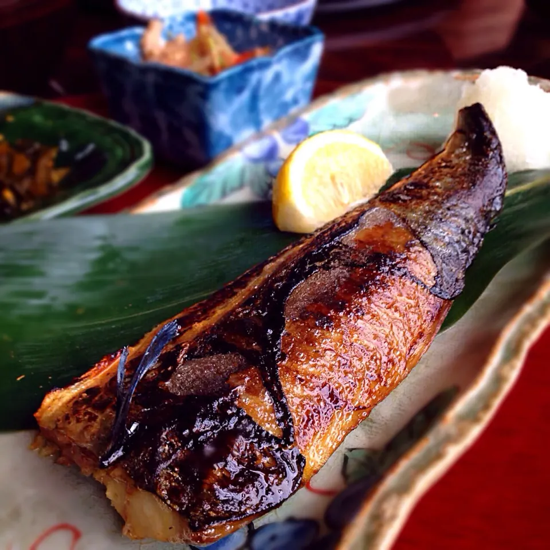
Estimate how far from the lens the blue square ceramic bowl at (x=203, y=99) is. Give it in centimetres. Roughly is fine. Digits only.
37
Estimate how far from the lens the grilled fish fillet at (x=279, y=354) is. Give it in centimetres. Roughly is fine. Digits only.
23
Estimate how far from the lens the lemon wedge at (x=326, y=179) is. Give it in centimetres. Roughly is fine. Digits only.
30
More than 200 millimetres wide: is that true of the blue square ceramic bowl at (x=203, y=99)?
no
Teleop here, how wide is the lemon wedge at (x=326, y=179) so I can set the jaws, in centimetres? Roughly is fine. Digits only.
3
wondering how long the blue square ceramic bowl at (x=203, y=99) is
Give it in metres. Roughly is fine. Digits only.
0.11
